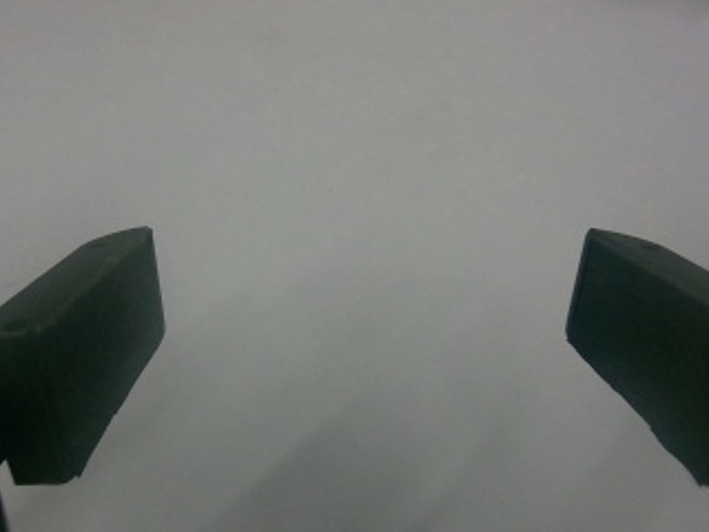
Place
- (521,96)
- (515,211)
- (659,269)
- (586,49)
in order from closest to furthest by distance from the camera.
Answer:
1. (659,269)
2. (515,211)
3. (521,96)
4. (586,49)

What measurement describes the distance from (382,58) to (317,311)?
7.12 inches

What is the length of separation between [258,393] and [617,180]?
17.4cm

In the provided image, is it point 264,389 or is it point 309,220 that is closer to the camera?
point 264,389

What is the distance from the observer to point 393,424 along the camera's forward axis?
13.6 cm

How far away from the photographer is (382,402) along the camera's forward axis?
140 mm

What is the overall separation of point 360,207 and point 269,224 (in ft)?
0.122

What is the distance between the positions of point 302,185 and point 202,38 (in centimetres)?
15.4

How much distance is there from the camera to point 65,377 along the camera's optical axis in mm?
67

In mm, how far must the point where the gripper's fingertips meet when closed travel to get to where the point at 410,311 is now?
60

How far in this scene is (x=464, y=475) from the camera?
128 mm

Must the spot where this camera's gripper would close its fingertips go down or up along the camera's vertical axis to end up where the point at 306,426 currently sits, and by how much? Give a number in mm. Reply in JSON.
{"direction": "down", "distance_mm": 50}

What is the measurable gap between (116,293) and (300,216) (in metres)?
0.113

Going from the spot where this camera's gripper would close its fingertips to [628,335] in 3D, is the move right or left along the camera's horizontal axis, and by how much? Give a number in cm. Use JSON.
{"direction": "right", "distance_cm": 4.7}

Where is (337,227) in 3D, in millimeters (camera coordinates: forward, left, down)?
(187, 7, -15)

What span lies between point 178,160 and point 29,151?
7.0 cm

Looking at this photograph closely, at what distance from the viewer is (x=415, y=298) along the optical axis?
166 mm

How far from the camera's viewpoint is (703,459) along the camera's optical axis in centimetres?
7.1

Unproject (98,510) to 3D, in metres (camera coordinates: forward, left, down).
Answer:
(0.118, 0.065, 0.062)

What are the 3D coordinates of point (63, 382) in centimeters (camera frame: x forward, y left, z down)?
(6.6, 4.1, 1.6)

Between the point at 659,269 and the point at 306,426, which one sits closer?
the point at 659,269

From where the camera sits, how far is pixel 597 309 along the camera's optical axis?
91 millimetres

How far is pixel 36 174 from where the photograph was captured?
7.98 inches

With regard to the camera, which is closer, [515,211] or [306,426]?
[306,426]

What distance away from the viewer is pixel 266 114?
0.237 metres

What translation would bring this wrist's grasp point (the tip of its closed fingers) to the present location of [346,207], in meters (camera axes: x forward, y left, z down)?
(0.087, 0.004, -0.019)

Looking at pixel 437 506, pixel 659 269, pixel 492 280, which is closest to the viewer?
pixel 659 269
